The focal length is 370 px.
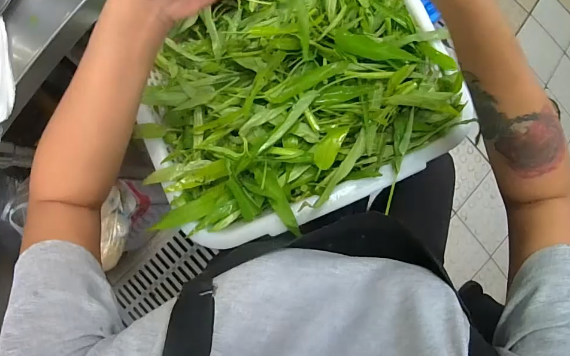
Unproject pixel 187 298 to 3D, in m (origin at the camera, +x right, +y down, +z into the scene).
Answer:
(-0.066, 0.086, 0.245)

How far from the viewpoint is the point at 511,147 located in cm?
25.3

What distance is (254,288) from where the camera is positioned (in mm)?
258

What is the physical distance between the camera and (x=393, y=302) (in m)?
0.26

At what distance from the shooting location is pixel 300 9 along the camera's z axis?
219 mm

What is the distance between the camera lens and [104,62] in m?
0.23

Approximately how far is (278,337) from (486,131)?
8.81 inches

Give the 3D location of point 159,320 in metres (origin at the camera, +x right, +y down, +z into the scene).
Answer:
(-0.081, 0.097, 0.224)

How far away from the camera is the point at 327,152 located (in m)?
0.34

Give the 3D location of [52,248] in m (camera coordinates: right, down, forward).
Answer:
(-0.173, 0.056, 0.234)

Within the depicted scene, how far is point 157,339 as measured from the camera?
0.20m

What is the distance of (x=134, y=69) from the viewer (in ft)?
0.81

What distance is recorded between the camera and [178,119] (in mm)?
395
